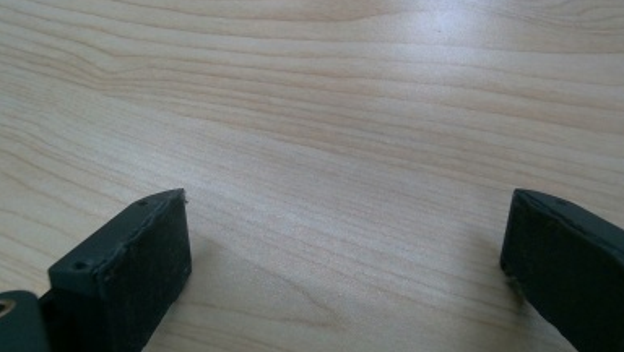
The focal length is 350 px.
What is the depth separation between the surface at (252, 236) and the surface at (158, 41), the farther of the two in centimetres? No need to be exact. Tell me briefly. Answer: 5 centimeters.
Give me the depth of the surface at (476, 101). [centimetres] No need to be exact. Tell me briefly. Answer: It's 15 centimeters away.
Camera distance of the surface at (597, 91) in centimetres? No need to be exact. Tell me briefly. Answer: Close to 15 centimeters.
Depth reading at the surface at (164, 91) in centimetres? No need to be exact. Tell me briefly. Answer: I'd estimate 15 centimeters.
